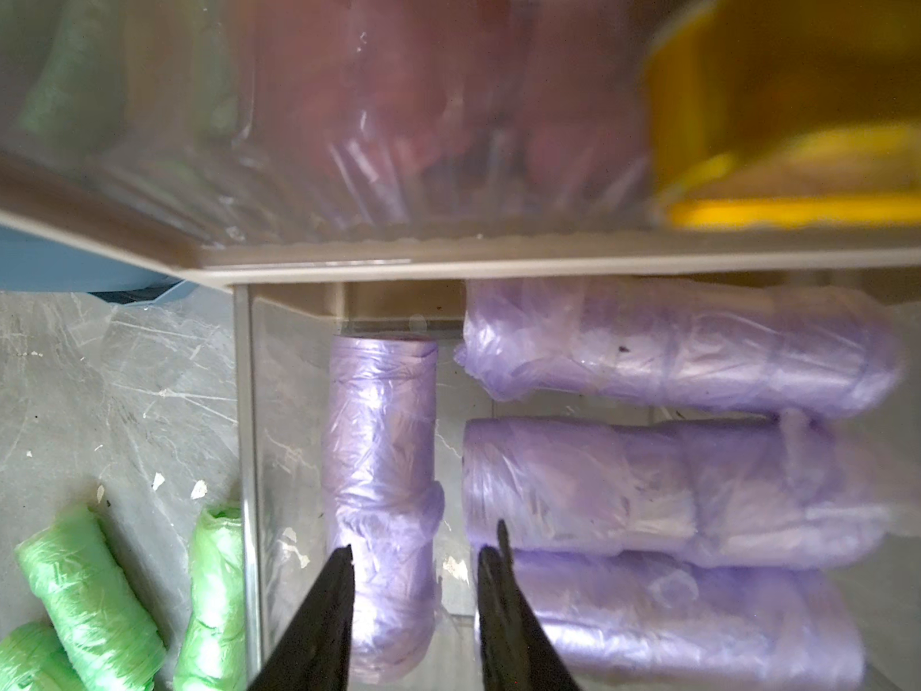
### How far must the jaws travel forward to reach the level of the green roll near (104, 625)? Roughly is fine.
approx. 7 cm

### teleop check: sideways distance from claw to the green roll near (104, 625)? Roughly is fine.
18 cm to the left

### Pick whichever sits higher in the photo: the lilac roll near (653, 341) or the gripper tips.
the lilac roll near (653, 341)

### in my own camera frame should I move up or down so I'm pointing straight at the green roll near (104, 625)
down

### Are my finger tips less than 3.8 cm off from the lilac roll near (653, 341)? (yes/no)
no

